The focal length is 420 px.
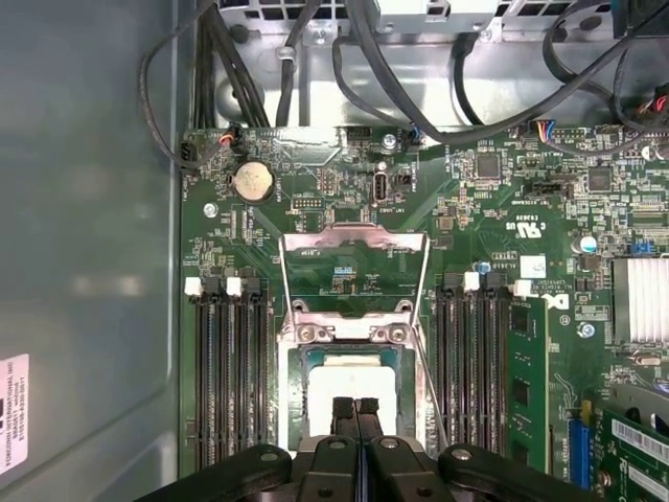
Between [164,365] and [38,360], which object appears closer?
[38,360]

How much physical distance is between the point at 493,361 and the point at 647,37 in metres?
0.158

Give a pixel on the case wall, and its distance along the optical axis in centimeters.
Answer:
(84, 230), 14.2 centimeters

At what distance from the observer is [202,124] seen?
0.235 metres

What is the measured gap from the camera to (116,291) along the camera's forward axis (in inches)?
6.41

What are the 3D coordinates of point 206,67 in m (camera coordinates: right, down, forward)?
(-0.072, -0.108, 0.237)

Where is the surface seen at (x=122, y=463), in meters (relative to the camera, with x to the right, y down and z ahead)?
(-0.085, 0.085, 0.167)

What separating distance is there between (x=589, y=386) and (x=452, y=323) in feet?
0.255

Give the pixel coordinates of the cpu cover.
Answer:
[353,232]

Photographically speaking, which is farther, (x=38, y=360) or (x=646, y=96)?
(x=646, y=96)

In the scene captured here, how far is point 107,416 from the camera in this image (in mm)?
156

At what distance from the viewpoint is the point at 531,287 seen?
8.40 inches

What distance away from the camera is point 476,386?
0.210m

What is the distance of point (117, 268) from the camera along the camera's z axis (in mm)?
164

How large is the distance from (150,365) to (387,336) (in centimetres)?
11.4

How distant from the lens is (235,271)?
218 millimetres

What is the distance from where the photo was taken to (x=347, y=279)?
0.709 feet

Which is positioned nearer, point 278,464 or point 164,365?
point 278,464

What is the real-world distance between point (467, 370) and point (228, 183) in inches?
6.12
